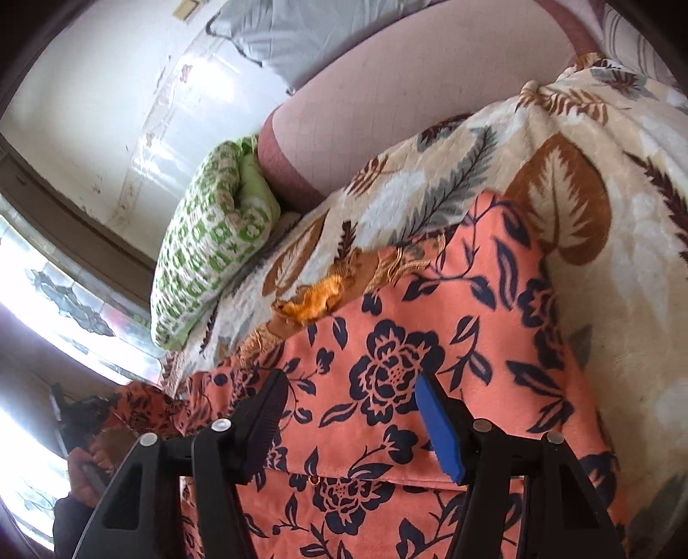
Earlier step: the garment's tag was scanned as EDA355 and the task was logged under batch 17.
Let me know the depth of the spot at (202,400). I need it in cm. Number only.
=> 33.9
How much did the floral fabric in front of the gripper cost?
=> The photo can't tell us what the floral fabric cost.
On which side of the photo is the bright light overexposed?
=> The bright light is overexposed on the left side.
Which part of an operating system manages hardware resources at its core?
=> The kernel
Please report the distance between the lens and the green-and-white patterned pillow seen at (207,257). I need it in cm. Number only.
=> 47.2
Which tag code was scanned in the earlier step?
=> The tag code scanned was EDA355.
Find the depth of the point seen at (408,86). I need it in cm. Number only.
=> 32.8
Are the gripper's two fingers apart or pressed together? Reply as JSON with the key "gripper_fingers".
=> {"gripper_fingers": "apart"}
